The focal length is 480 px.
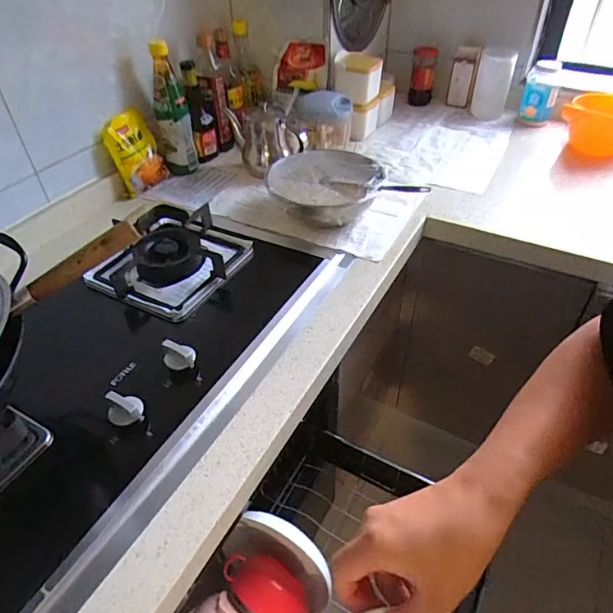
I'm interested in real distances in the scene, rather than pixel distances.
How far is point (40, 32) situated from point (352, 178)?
56.3 centimetres

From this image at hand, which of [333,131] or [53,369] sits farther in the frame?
[333,131]

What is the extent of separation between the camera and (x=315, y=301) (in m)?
0.718

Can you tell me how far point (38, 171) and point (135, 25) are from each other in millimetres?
338

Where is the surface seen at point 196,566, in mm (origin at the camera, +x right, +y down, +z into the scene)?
(-109, 259, 473)

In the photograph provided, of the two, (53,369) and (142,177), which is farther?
(142,177)

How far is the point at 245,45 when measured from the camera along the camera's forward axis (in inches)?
42.94

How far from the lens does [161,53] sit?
892 mm

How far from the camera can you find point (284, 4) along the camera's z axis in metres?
0.991

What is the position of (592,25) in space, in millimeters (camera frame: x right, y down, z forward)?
(788, -774, 1311)

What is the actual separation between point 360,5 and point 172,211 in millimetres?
604

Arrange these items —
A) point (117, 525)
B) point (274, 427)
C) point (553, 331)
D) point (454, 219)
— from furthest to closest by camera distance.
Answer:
point (553, 331)
point (454, 219)
point (274, 427)
point (117, 525)

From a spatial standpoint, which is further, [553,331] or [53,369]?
[553,331]

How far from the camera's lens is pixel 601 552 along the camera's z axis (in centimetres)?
120.6

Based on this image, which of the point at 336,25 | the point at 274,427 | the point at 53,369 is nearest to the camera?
the point at 274,427

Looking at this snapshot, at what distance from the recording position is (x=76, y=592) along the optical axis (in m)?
0.452

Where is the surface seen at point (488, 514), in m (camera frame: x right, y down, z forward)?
(0.113, 0.129, 0.294)

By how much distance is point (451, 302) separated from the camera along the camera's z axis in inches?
44.12

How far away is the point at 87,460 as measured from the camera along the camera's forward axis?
705 millimetres

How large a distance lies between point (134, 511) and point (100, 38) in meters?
0.806

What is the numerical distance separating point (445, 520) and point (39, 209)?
2.781 ft

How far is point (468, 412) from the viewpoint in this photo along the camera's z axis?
136.6 centimetres

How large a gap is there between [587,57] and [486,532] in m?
1.602
